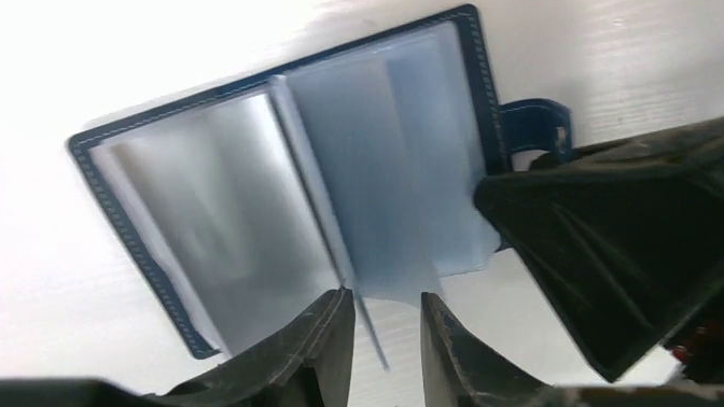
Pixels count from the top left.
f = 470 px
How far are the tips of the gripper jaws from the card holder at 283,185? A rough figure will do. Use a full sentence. The distance from the fingertips to the card holder at 283,185 is 7 centimeters.
